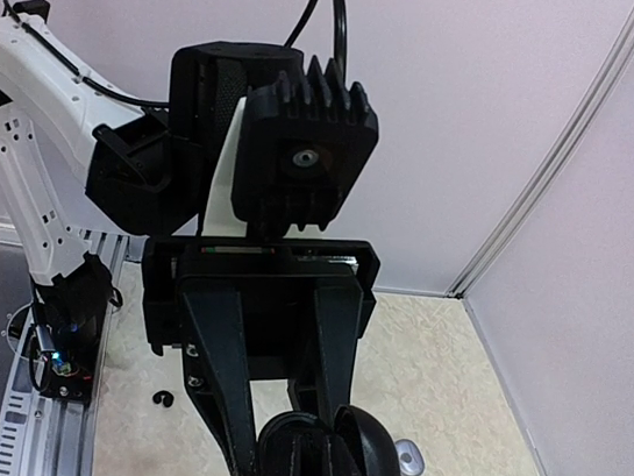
Q1. The spot at column 275, row 194 to the spot at column 589, row 48, how far?
A) 72.5cm
B) 45.7cm
A1. A

Q2. How far off is the spot at column 619, row 462 from whoever took this picture?
A) 440.3cm
B) 44.1cm
C) 204.5cm
D) 95.0cm
A2. B

Q3. hey which is further back, the spot at column 590, row 193 or the spot at column 212, row 6
A) the spot at column 212, row 6
B) the spot at column 590, row 193
A3. B

Q4. Could you work out the distance between the spot at column 619, row 462 and the spot at column 212, row 6?
A) 60.6cm
B) 90.1cm
A4. B

